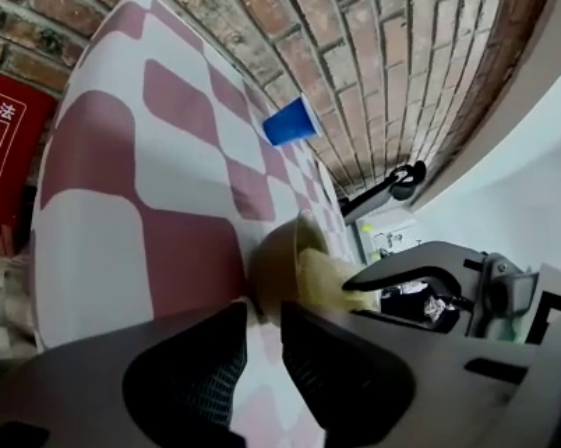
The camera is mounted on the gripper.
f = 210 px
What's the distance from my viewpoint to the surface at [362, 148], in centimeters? About 72.0 centimeters from the camera.
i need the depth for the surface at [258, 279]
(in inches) I'd say 6.2 inches.
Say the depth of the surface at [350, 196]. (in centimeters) It's 140.4 centimeters away.
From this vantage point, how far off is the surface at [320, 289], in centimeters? It's 17.5 centimeters away.
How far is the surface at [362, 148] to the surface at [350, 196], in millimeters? roughly 713 millimeters
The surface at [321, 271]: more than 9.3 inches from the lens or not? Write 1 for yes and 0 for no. 0
